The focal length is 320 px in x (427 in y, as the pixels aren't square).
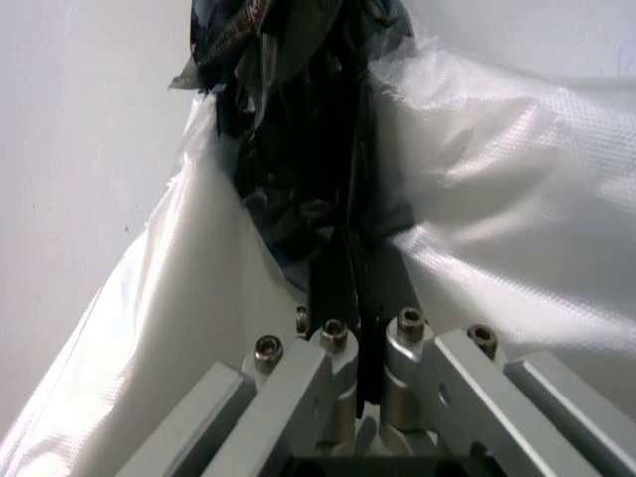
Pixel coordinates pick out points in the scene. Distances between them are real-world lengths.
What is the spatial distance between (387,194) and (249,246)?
6.2 centimetres

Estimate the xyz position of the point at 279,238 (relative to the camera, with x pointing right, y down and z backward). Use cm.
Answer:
(-1.3, -0.1, -12.1)

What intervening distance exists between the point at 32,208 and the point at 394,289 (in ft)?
0.830

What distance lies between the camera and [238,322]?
0.463 feet

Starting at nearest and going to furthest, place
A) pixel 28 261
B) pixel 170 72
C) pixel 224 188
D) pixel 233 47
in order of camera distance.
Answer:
1. pixel 233 47
2. pixel 224 188
3. pixel 170 72
4. pixel 28 261

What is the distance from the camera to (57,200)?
21.1cm

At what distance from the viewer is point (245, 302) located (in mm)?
143

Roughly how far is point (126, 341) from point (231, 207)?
0.053 meters

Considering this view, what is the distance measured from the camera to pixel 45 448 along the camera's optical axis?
0.341 ft

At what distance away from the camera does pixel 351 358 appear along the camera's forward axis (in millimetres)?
85

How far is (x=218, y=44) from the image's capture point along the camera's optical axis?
0.106 m

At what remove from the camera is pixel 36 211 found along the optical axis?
22.0 cm

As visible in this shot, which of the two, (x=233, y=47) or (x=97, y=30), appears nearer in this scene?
(x=233, y=47)

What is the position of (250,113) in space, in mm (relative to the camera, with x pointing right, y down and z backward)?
(-22, -34, -114)

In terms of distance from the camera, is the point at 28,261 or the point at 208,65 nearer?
the point at 208,65

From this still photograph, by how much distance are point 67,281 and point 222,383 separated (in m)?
0.197

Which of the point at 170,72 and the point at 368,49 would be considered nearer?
the point at 368,49

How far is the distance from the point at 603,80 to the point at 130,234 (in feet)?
0.720

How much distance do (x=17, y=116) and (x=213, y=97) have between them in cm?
19.9

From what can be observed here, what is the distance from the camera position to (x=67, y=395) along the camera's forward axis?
4.25 inches

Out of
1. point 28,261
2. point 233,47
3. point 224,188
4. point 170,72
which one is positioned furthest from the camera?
point 28,261

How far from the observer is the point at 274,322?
146mm

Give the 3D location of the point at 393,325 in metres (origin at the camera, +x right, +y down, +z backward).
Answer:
(0.022, 0.018, -0.092)
